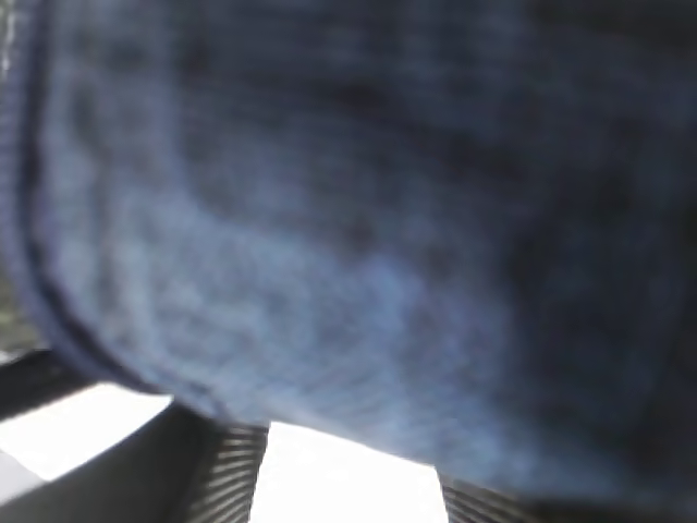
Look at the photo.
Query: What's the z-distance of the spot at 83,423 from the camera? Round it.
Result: around 28 centimetres
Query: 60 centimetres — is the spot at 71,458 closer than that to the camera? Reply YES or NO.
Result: YES
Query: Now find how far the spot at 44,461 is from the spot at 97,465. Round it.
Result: around 29 centimetres
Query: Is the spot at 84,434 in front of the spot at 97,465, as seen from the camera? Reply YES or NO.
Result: NO
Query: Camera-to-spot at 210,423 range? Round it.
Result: around 8 centimetres
